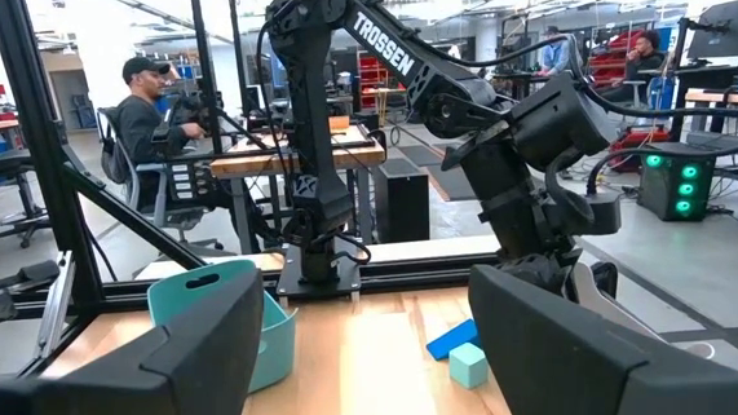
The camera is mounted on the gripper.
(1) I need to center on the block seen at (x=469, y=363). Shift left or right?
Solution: Right
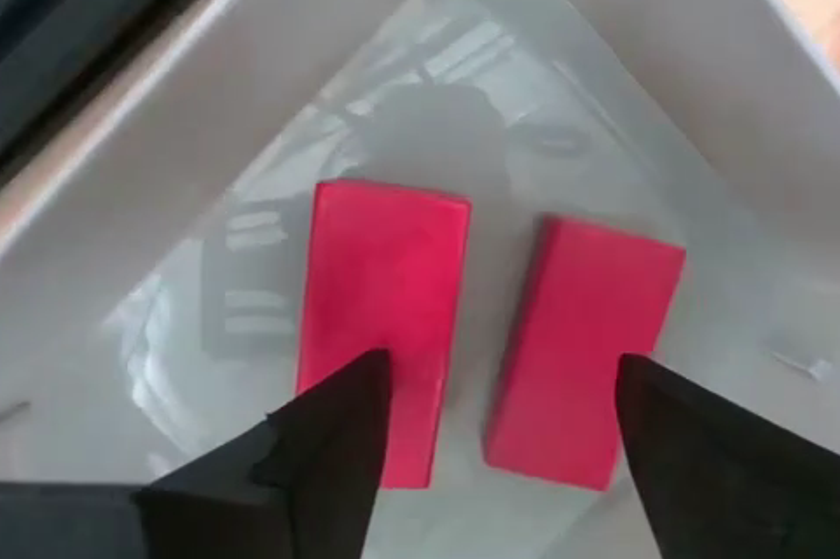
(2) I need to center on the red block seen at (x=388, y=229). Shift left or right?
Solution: Left
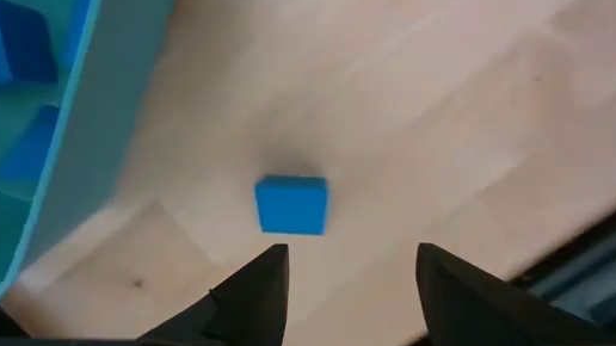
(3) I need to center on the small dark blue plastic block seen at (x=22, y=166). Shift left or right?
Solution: Left
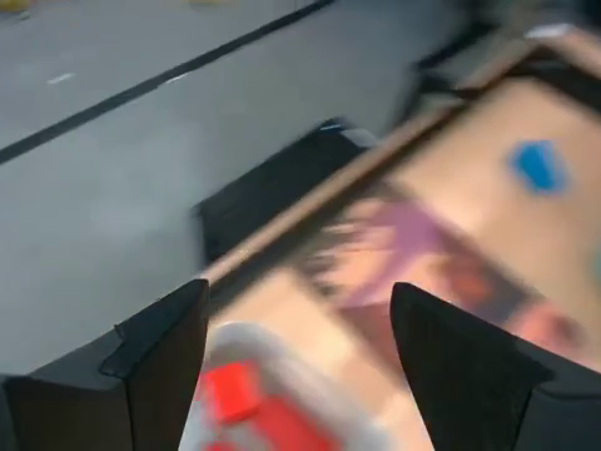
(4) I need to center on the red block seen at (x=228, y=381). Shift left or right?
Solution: Left
